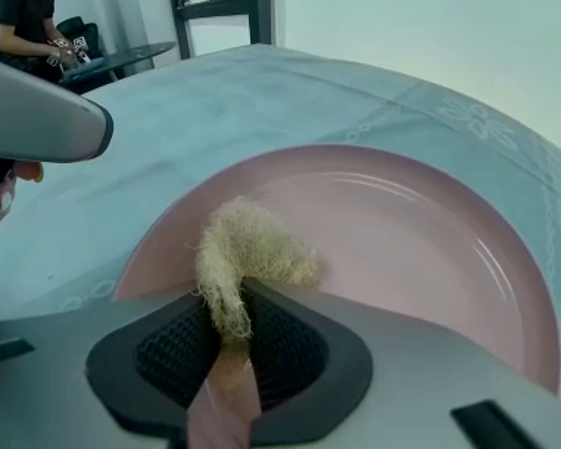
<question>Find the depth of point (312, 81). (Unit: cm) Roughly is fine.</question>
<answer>36</answer>
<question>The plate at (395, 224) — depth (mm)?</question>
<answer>170</answer>
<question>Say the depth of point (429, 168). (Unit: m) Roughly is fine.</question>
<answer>0.17</answer>
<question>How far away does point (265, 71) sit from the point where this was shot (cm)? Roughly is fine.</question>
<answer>40</answer>
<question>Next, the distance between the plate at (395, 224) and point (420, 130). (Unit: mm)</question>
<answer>187</answer>
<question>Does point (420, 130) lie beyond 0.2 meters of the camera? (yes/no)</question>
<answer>Yes.</answer>
